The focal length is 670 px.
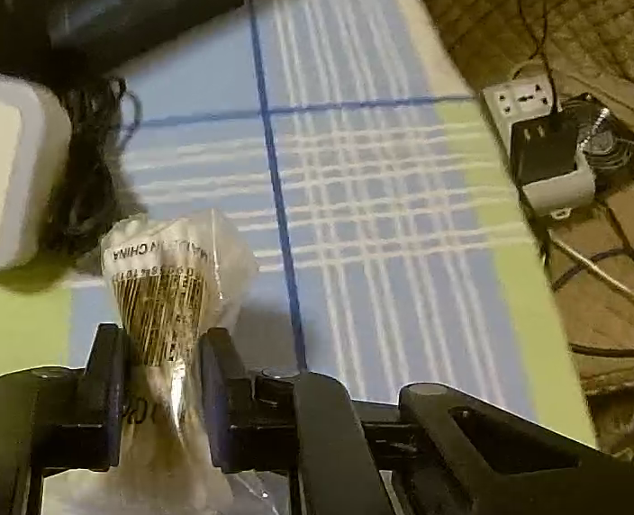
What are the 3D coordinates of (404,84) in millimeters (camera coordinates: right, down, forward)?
(40, -74, 286)

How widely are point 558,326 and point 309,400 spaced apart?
0.160 meters

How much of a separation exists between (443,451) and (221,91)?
229 millimetres

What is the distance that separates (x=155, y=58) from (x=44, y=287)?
124mm

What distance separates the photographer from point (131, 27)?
273 mm

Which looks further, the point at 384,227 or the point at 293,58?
the point at 293,58

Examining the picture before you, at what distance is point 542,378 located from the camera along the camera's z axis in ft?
0.706

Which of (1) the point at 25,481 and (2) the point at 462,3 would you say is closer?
(1) the point at 25,481

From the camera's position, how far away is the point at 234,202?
0.815 ft

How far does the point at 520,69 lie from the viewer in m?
0.733

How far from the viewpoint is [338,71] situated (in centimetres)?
28.9

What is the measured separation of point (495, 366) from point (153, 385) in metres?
0.127

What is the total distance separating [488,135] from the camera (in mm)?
274

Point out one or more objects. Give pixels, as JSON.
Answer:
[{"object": "black cable", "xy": [87, 173]}]

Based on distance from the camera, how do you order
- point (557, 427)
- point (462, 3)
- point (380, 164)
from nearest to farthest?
point (557, 427) → point (380, 164) → point (462, 3)

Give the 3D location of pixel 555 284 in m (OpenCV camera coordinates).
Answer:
(0.224, 0.029, 0.602)

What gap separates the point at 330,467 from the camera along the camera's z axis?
7.5 centimetres

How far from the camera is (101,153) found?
254mm
